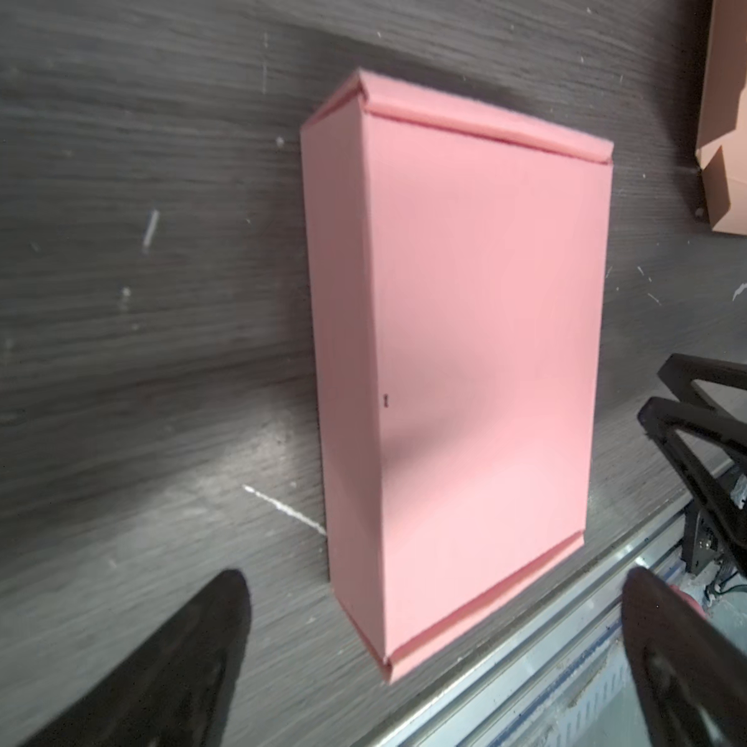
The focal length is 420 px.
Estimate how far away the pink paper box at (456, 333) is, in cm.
11.9
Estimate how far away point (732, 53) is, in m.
0.21
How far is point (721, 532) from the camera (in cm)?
18.4
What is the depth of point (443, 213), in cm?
11.2
